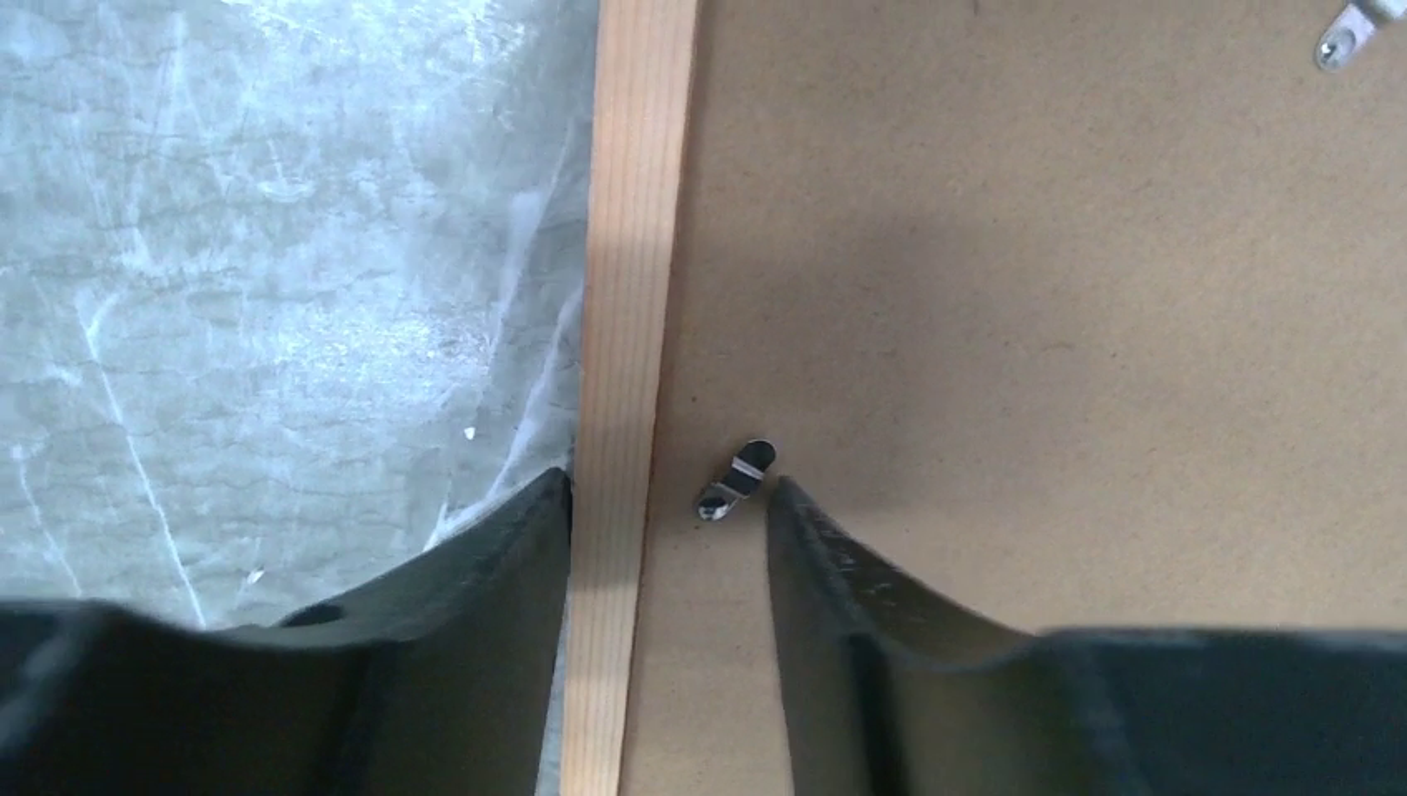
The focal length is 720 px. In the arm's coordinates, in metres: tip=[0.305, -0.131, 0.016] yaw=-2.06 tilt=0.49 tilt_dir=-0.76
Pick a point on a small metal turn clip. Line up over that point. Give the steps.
Small metal turn clip: pixel (735, 478)
Spot straight below the gripper: (669, 472)
Gap right in the picture ≈ 0.014 m
Gap up in the picture ≈ -0.001 m
Picture right, in the arm's axes = (cos(yaw), sin(yaw)) = (cos(-2.06), sin(-2.06)) = (-0.470, -0.883)
Picture up, in the arm's axes = (-sin(yaw), cos(yaw)) = (0.883, -0.470)
Move = gap right × picture right + gap up × picture up = 0.014 × (-0.470, -0.883) + (-0.001) × (0.883, -0.470) = (-0.007, -0.012) m
Target = tip + move = (0.305, -0.131) + (-0.007, -0.012) = (0.298, -0.143) m
Distance to move = √((-0.007)² + (-0.012)²) = 0.014 m
Lined up before the move (within 0.02 m)? 0.014 < 0.02, so yes
